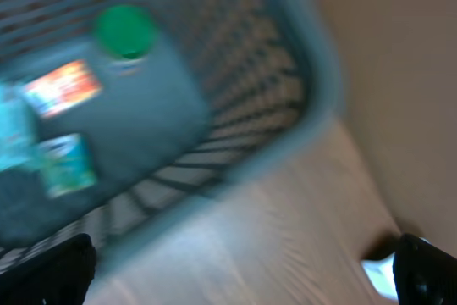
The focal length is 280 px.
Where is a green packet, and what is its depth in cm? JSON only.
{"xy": [68, 174], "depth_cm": 37.9}
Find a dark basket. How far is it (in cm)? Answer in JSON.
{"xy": [230, 119], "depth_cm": 40.7}
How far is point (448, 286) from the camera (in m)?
0.063
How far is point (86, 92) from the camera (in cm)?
40.4
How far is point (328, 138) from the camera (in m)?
0.602
